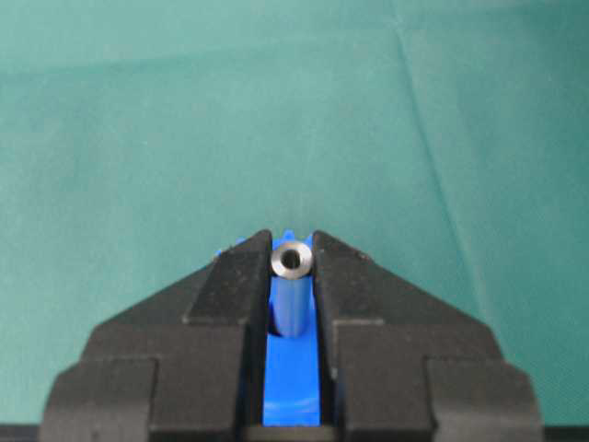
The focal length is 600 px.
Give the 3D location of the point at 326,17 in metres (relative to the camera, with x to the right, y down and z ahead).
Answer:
(0.019, -0.114, 0.322)

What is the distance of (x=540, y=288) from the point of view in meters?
0.254

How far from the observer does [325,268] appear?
12.3 centimetres

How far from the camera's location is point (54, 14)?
32.5cm

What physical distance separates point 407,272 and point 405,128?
7.5 centimetres

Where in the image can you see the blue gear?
(293, 391)

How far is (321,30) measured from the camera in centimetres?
31.7

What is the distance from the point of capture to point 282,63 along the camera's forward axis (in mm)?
308

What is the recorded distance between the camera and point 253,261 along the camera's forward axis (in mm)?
125

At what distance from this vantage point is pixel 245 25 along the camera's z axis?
32.0 centimetres

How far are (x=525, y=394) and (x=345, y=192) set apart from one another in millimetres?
200

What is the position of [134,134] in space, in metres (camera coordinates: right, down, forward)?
(-0.076, -0.046, 0.290)

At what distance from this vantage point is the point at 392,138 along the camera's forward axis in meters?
0.288

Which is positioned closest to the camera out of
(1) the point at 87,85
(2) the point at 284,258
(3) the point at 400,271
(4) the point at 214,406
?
(4) the point at 214,406

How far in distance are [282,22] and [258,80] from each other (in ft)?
0.133

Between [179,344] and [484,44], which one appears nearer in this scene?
[179,344]

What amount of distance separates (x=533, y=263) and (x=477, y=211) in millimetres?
33

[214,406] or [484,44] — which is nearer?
[214,406]
